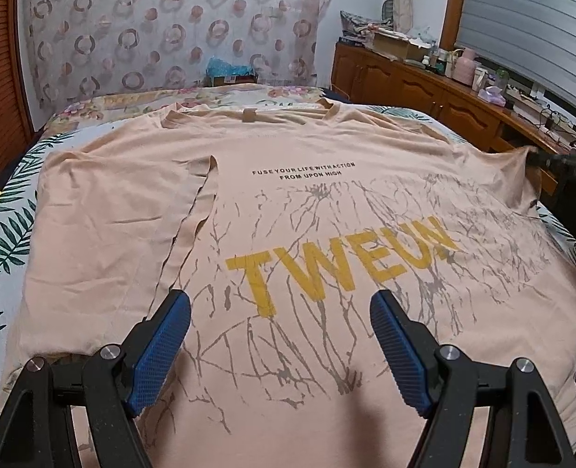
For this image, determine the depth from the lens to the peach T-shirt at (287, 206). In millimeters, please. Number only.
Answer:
222
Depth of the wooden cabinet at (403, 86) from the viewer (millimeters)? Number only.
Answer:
1480
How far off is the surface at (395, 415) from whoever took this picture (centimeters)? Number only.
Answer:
11.5
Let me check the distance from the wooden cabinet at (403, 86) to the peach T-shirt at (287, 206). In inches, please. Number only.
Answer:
66.1
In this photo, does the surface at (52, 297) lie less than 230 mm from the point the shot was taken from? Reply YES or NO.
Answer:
YES
